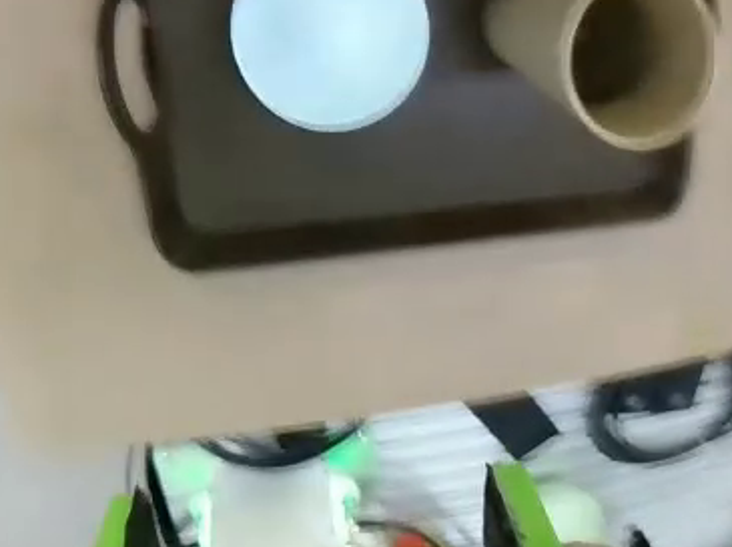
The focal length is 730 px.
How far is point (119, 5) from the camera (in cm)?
42.8
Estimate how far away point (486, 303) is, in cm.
54.7
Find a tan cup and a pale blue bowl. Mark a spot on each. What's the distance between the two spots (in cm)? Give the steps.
Tan cup: at (614, 39), depth ≈ 40.1 cm
Pale blue bowl: at (329, 23), depth ≈ 41.8 cm
Gap in the image plane ≈ 17.3 cm
Depth gap = 41.8 - 40.1 = 1.7 cm
Distance = sqrt(gap in the image plane^2 + depth gap^2) = sqrt(17.3^2 + 1.7^2) = 17.4 cm
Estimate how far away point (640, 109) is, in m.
0.355
